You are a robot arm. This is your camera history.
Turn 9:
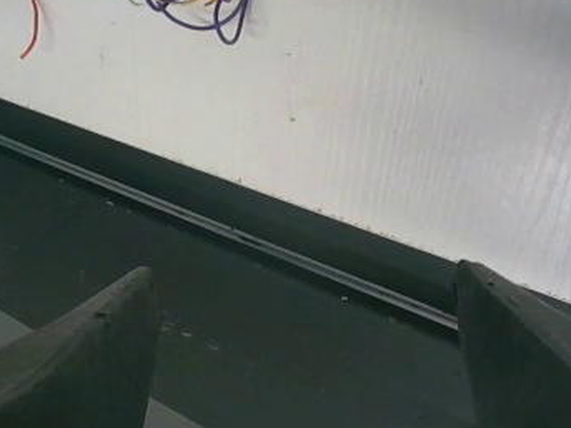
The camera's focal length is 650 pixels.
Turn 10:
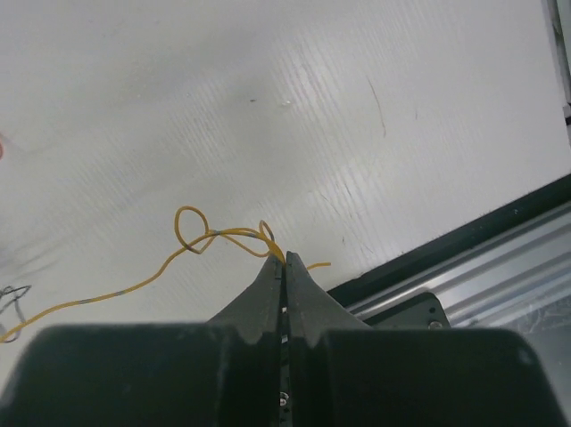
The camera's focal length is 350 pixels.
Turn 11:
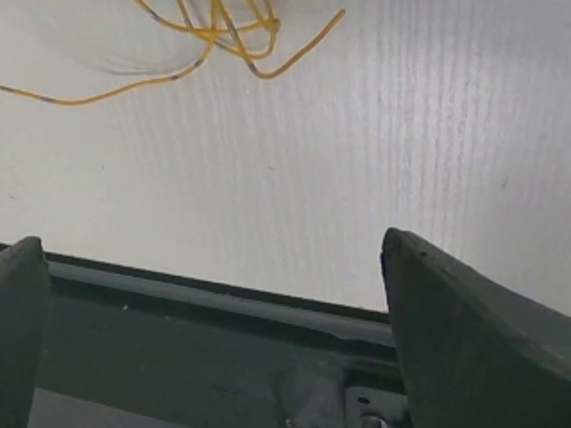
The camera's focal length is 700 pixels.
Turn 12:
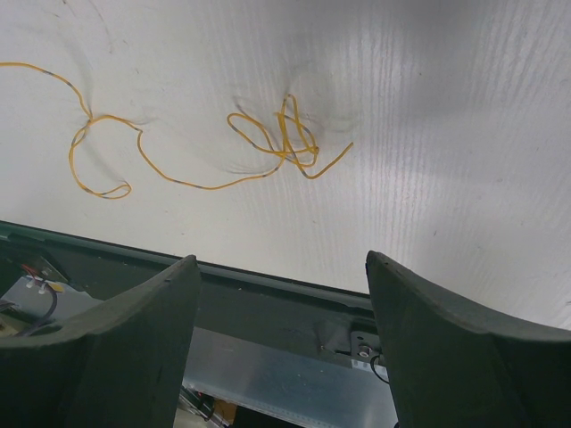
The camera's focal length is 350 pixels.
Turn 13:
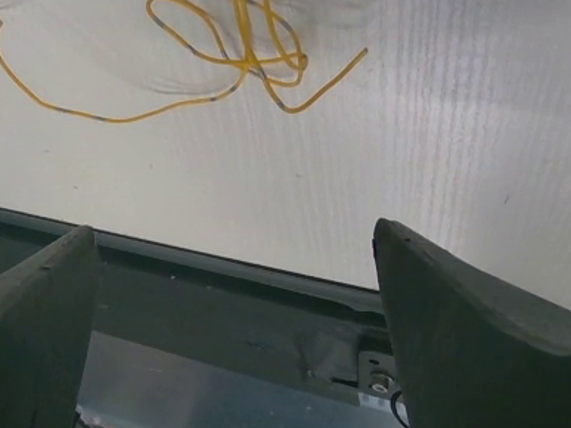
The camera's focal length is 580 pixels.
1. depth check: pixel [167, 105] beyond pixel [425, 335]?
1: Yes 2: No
1
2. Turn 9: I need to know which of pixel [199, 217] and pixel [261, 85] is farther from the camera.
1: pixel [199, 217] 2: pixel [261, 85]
1
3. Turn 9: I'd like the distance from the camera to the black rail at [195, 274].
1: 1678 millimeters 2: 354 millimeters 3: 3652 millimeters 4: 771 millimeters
2
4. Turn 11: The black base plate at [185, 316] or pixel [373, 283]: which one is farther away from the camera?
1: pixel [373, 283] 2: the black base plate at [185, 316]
2
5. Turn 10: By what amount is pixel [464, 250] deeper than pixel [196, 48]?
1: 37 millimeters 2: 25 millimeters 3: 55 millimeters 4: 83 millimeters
4
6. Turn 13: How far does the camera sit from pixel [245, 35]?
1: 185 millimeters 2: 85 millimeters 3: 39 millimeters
1
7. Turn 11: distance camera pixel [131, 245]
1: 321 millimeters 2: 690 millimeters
1
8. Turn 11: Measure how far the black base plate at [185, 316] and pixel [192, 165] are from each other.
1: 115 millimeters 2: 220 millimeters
1
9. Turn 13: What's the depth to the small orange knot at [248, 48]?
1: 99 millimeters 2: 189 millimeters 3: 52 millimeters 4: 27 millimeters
2
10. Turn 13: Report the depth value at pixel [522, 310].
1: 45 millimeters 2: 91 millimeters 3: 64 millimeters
2
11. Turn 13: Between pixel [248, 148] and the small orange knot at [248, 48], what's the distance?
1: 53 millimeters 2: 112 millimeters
1
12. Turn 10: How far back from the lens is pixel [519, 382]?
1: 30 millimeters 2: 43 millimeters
1
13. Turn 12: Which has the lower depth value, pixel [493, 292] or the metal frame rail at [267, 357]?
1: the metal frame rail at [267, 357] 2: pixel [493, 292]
2
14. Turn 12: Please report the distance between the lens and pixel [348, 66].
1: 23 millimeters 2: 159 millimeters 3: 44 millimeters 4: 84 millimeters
2
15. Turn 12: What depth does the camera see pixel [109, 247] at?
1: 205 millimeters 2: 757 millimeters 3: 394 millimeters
3
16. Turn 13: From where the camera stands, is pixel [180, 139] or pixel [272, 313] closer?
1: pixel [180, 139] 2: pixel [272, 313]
1
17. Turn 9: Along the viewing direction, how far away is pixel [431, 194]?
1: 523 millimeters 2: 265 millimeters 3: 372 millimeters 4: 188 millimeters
2
